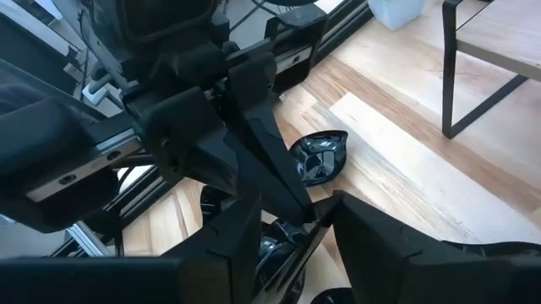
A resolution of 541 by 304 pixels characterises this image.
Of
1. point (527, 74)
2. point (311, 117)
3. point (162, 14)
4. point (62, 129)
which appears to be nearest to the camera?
point (62, 129)

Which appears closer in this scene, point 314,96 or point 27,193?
point 27,193

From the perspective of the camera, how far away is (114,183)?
144mm

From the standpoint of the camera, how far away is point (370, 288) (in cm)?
7.4

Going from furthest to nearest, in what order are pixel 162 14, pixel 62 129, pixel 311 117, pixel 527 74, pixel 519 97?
pixel 311 117 > pixel 519 97 > pixel 527 74 > pixel 162 14 > pixel 62 129

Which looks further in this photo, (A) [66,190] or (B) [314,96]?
(B) [314,96]

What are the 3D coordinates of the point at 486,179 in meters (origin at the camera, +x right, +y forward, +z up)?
(0.228, 0.286, -0.028)

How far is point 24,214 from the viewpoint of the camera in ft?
0.364

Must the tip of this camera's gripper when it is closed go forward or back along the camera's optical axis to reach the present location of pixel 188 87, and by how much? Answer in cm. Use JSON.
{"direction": "forward", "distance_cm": 2.4}

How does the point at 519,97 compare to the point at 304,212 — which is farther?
the point at 519,97

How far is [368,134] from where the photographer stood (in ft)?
1.256

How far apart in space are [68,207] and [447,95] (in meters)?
0.317

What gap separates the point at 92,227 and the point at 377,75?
1.842ft

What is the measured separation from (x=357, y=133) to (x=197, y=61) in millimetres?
307

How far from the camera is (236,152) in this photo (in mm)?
122

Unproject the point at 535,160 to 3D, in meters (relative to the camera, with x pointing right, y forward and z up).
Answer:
(0.268, 0.274, -0.008)

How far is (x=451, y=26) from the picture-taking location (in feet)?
0.685

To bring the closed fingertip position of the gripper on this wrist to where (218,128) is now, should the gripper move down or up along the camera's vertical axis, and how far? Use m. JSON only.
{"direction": "up", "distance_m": 0.030}

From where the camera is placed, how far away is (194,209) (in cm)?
47.5

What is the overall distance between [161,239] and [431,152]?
0.440 m

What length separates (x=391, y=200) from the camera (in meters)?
0.323

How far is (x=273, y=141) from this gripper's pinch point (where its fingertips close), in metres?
0.032

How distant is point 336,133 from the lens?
375 millimetres

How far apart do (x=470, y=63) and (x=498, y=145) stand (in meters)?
0.128

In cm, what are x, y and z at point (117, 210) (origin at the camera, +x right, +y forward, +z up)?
(-30.6, 54.4, -11.5)

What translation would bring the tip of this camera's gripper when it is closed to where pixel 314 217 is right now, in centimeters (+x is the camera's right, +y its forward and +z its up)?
(0.8, 0.8, -0.9)

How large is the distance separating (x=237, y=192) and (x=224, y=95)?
5.0 centimetres
